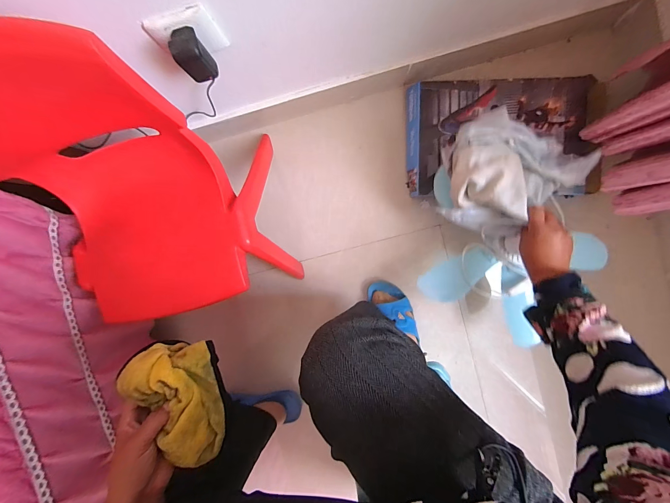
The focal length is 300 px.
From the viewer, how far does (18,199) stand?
0.441 metres

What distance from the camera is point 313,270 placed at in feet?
2.521

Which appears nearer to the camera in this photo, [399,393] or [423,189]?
[399,393]

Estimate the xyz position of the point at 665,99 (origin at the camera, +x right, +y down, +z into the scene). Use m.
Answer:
(0.505, -0.232, 0.456)

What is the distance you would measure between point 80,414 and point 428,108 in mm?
864

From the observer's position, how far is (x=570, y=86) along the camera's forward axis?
64.0cm

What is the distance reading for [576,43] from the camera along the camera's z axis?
0.693 m

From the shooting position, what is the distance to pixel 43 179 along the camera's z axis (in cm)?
44.5

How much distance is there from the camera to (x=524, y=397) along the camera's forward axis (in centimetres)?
71.8

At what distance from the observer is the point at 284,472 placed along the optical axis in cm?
114.5

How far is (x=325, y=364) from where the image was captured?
0.994 ft

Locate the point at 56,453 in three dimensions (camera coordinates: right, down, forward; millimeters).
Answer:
(-401, 290, 429)

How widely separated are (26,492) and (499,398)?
886 mm

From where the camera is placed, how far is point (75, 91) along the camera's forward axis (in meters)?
0.423

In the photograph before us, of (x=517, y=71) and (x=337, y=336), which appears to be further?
(x=517, y=71)

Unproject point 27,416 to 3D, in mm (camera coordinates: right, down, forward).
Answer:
(-421, 226, 409)

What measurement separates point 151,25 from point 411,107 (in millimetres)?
517

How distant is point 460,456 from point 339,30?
0.978 meters

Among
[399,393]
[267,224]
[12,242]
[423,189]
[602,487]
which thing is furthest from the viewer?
[267,224]

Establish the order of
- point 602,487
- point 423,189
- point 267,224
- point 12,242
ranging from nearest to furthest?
point 602,487 < point 12,242 < point 423,189 < point 267,224

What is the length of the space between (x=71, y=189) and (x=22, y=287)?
0.161 meters

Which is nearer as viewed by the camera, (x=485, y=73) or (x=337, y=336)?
(x=337, y=336)

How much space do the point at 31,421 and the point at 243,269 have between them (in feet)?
1.138
